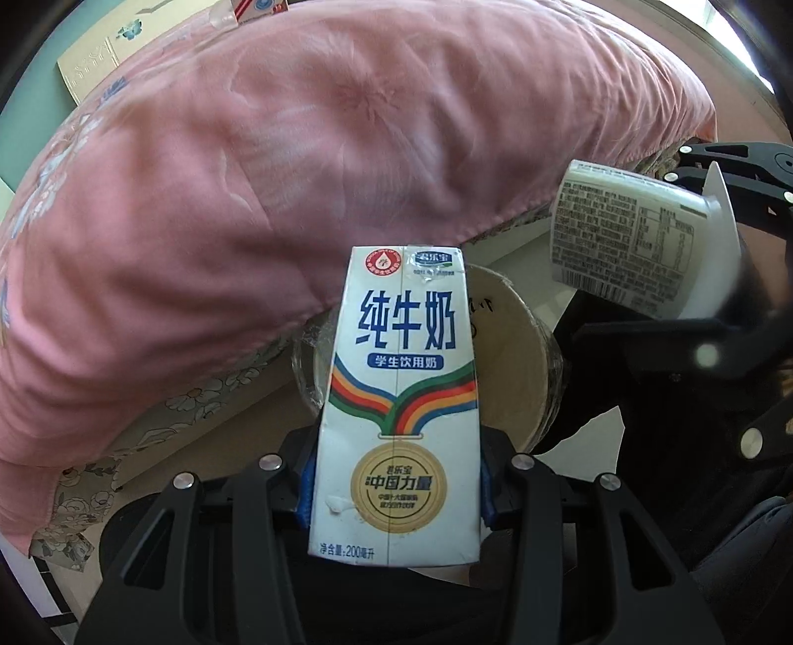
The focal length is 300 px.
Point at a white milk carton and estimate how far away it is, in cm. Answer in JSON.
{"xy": [397, 458], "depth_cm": 7.8}
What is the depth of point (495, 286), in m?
0.329
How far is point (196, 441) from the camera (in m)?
0.526
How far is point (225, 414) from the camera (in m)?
0.492
